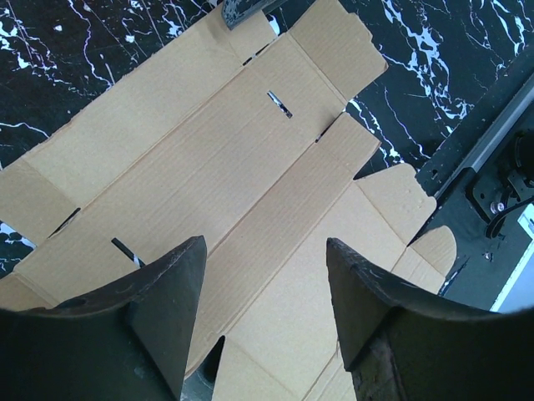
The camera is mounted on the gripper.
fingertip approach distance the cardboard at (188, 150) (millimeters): 117
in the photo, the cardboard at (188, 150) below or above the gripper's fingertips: above
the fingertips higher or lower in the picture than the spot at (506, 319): higher
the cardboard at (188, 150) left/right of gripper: left
